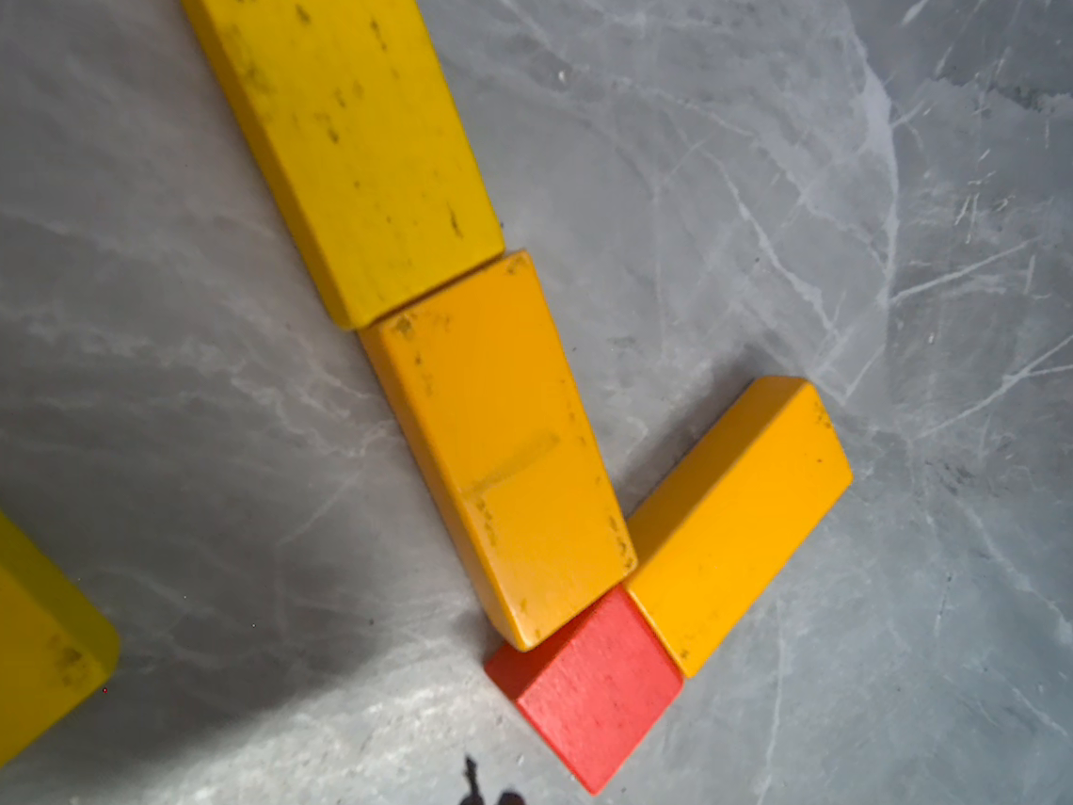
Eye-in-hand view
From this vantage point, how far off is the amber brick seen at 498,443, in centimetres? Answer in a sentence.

In this image, the depth of the amber brick seen at 498,443 is roughly 10.9 cm.

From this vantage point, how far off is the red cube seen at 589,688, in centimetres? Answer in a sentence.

In this image, the depth of the red cube seen at 589,688 is roughly 12.6 cm.

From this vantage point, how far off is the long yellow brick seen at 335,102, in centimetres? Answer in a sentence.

In this image, the depth of the long yellow brick seen at 335,102 is roughly 9.0 cm.

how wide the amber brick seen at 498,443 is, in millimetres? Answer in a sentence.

The real-world width of the amber brick seen at 498,443 is close to 31 mm.

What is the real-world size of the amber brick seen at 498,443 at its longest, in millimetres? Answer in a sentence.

At full length, the amber brick seen at 498,443 measures close to 61 mm.

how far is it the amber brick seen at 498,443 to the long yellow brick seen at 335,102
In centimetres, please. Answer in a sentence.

The actual distance between the amber brick seen at 498,443 and the long yellow brick seen at 335,102 is close to 5.4 cm.

